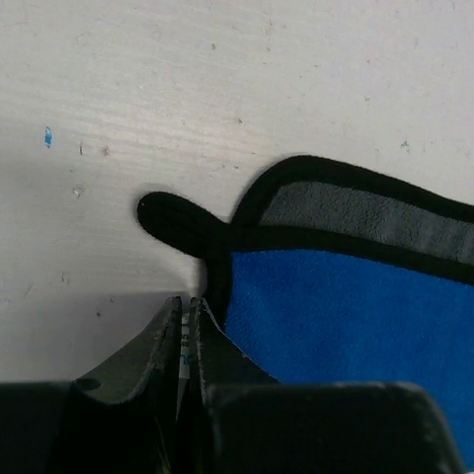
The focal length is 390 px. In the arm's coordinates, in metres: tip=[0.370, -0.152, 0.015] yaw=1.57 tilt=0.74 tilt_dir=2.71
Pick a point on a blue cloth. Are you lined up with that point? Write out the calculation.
Blue cloth: at (317, 316)
Going straight down, the gripper lands at: (183, 300)
Error right in the picture ≈ 0.063 m
Error up in the picture ≈ -0.014 m
Picture right, in the arm's axes = (cos(yaw), sin(yaw)) = (cos(1.57), sin(1.57)) = (0.001, 1.000)
Picture up, in the arm's axes = (-sin(yaw), cos(yaw)) = (-1.000, 0.001)
Move = error right · picture right + error up · picture up = 0.063 · (0.001, 1.000) + (-0.014) · (-1.000, 0.001) = (0.014, 0.063) m
New position = tip + move = (0.370, -0.152) + (0.014, 0.063) = (0.384, -0.089) m
Length of the move = √(0.014² + 0.063²) = 0.065 m
Lined up (within 0.02 m)? 0.065 ≥ 0.02, so no
